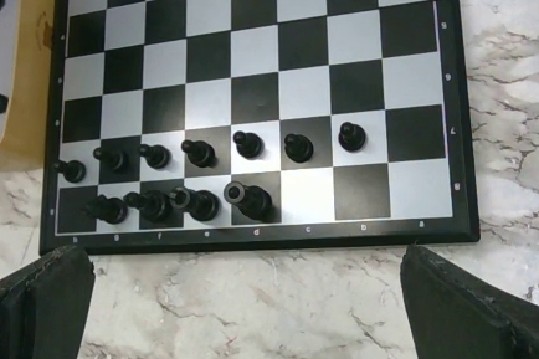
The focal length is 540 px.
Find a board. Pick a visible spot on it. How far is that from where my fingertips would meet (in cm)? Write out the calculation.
Where the fingertips would meet: at (243, 258), depth ≈ 14.9 cm
Board: at (272, 30), depth ≈ 34.2 cm
Ahead = object depth − fingertip depth = 34.2 − 14.9 = 19.3 cm
Right of the fingertips ≈ 1.2 cm
Down from the fingertips ≈ -12.0 cm
Total distance = √(ahead² + right² + down²) = √(19.3² + 1.2² + (-12.0)²) = 22.8 cm
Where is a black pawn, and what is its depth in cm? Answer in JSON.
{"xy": [353, 133], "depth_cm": 30.6}
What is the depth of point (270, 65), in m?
0.339
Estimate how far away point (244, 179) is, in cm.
33.1
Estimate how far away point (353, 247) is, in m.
0.321
